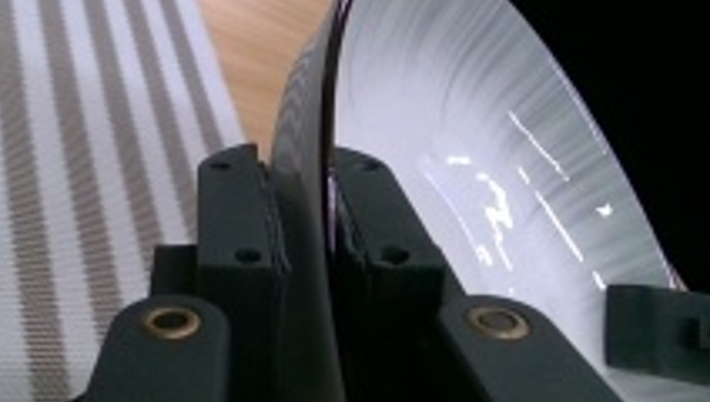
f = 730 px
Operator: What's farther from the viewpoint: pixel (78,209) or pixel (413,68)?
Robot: Pixel (78,209)
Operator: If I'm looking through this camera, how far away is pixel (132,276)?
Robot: 22.4 centimeters
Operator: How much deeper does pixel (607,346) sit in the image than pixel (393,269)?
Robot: 13.4 centimeters
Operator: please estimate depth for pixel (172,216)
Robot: 25.3 centimeters
